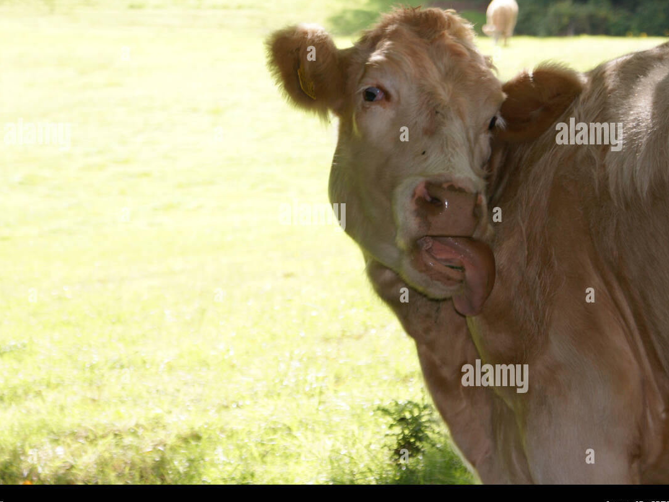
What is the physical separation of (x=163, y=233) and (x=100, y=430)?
1041 cm

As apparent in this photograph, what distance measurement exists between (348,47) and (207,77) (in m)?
28.3

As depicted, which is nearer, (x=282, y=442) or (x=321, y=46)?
(x=321, y=46)

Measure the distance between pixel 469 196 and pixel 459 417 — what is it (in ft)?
3.37

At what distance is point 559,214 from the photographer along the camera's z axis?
120 inches

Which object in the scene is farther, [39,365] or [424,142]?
[39,365]

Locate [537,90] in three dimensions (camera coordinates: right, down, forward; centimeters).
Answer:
(89, -70, 349)

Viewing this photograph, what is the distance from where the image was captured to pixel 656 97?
2.94 meters

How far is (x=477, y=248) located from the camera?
3148mm

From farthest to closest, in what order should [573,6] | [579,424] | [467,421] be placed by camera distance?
[573,6], [467,421], [579,424]

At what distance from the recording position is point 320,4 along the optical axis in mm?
42825

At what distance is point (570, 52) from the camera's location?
29.6 metres

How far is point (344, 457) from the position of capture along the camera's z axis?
4960 mm

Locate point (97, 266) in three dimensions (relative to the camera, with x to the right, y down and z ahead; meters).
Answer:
(-3.85, 0.25, 12.77)

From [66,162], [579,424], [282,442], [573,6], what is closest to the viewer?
[579,424]

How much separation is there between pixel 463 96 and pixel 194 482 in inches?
114

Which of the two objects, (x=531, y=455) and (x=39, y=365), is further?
(x=39, y=365)

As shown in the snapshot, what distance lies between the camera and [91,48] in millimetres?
34298

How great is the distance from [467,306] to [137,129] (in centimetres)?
2427

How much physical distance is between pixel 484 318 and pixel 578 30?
41.3 meters

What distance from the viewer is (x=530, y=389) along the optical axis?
118 inches

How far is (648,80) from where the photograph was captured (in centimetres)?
303

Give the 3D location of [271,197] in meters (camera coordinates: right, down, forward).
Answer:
(-1.53, -1.31, 19.27)
